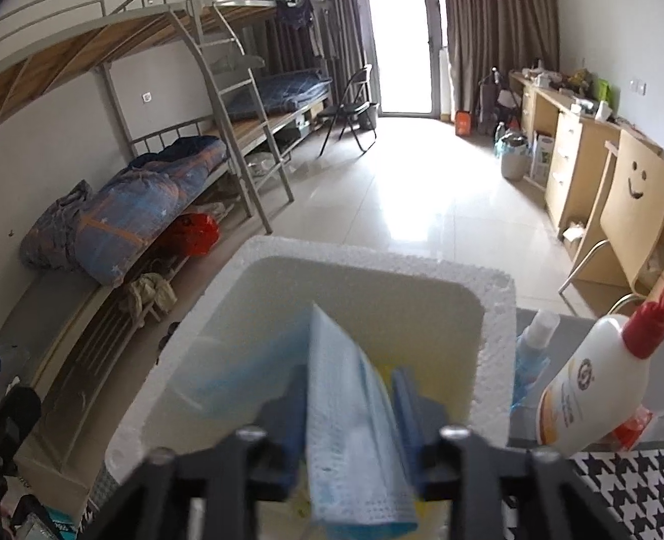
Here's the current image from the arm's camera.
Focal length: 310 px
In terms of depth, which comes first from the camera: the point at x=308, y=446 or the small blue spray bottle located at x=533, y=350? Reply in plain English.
That would be the point at x=308, y=446.
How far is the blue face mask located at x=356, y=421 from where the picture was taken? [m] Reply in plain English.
The depth is 0.09 m.
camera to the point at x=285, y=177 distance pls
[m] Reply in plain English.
The point at x=285, y=177 sits about 1.99 m away.
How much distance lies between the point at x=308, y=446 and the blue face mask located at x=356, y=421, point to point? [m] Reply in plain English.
Roughly 0.02 m.
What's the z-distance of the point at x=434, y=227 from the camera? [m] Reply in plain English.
Around 1.66 m.
